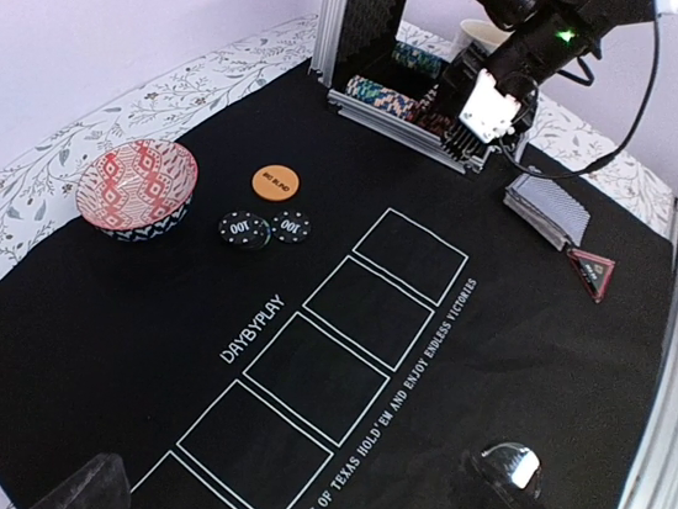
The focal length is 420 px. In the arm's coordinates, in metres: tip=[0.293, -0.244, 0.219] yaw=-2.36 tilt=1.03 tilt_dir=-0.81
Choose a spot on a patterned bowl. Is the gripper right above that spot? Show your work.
Patterned bowl: at (136, 187)
Spot straight below the gripper: (278, 504)
Gap right in the image ≈ -0.151 m
Gap up in the image ≈ 0.287 m
Image right, in the arm's axes = (cos(yaw), sin(yaw)) = (cos(-2.36), sin(-2.36)) = (-0.710, -0.704)
Image up, in the arm's axes = (-sin(yaw), cos(yaw)) = (0.704, -0.710)
Move = gap right × image right + gap up × image up = -0.151 × (-0.710, -0.704) + 0.287 × (0.704, -0.710) = (0.309, -0.097) m
Goal = tip + move = (0.293, -0.244) + (0.309, -0.097) = (0.602, -0.341) m
Length of the move = √(0.309² + (-0.097)²) = 0.324 m
Lined up (within 0.02 m)? 0.324 ≥ 0.02, so no
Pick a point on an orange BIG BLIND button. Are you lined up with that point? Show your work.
Orange BIG BLIND button: at (275, 181)
Spot straight below the gripper: (278, 504)
Gap right in the image ≈ -0.007 m
Gap up in the image ≈ 0.305 m
Image right, in the arm's axes = (cos(yaw), sin(yaw)) = (cos(-2.36), sin(-2.36)) = (-0.710, -0.704)
Image up, in the arm's axes = (-sin(yaw), cos(yaw)) = (0.704, -0.710)
Move = gap right × image right + gap up × image up = -0.007 × (-0.710, -0.704) + 0.305 × (0.704, -0.710) = (0.220, -0.212) m
Goal = tip + move = (0.293, -0.244) + (0.220, -0.212) = (0.513, -0.456) m
Length of the move = √(0.220² + (-0.212)²) = 0.306 m
Lined up (within 0.02 m)? 0.306 ≥ 0.02, so no
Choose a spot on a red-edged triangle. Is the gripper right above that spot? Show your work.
Red-edged triangle: at (593, 268)
Spot straight below the gripper: (278, 504)
Gap right in the image ≈ 0.345 m
Gap up in the image ≈ 0.204 m
Image right, in the arm's axes = (cos(yaw), sin(yaw)) = (cos(-2.36), sin(-2.36)) = (-0.710, -0.704)
Image up, in the arm's axes = (-sin(yaw), cos(yaw)) = (0.704, -0.710)
Move = gap right × image right + gap up × image up = 0.345 × (-0.710, -0.704) + 0.204 × (0.704, -0.710) = (-0.101, -0.388) m
Goal = tip + move = (0.293, -0.244) + (-0.101, -0.388) = (0.192, -0.632) m
Length of the move = √((-0.101)² + (-0.388)²) = 0.401 m
Lined up (within 0.02 m)? 0.401 ≥ 0.02, so no
